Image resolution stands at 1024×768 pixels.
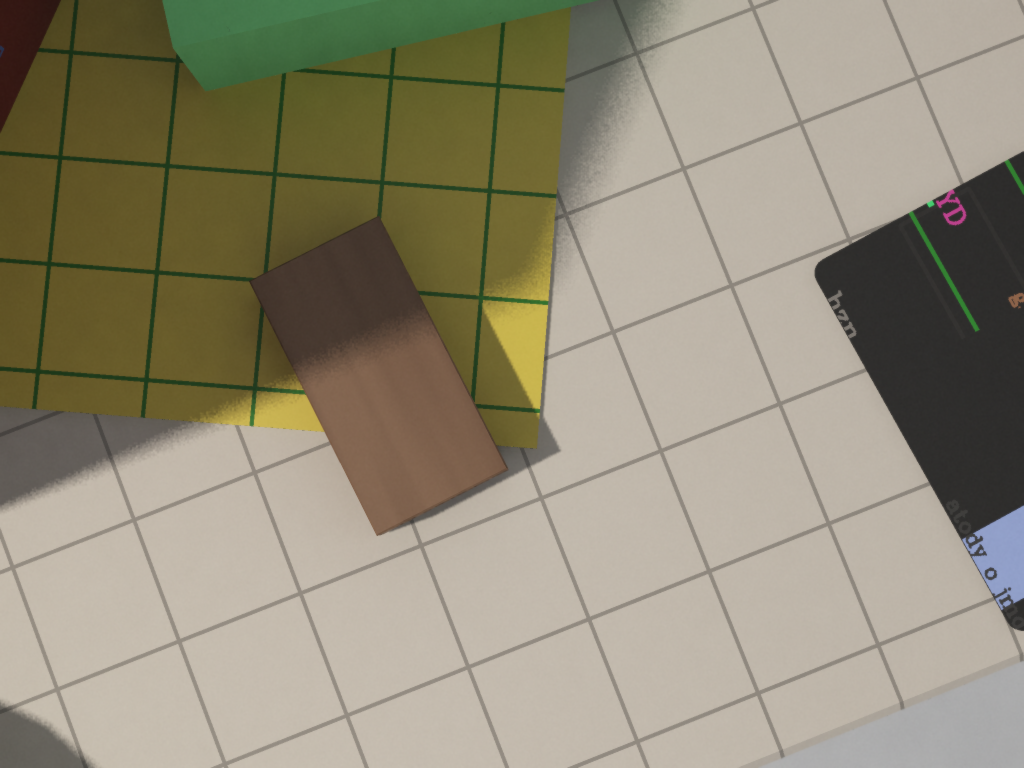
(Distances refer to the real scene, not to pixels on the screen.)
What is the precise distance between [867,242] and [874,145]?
0.068 feet

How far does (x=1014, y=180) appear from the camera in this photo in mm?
306

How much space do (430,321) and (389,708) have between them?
0.259 ft

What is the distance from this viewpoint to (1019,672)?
1.162m

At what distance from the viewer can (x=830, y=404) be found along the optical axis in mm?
303

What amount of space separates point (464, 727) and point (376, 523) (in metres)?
0.047

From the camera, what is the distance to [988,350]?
0.995ft

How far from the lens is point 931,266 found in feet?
0.999

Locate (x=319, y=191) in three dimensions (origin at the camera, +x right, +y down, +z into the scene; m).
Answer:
(-0.040, -0.040, 0.305)

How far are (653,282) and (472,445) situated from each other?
53 millimetres

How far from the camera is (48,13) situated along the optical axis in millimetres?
304

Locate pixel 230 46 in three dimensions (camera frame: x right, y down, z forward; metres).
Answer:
(-0.054, -0.065, 0.284)

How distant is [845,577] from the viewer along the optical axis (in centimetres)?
30.0

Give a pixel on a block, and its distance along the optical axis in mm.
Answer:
(378, 376), 288 mm

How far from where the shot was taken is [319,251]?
0.950ft
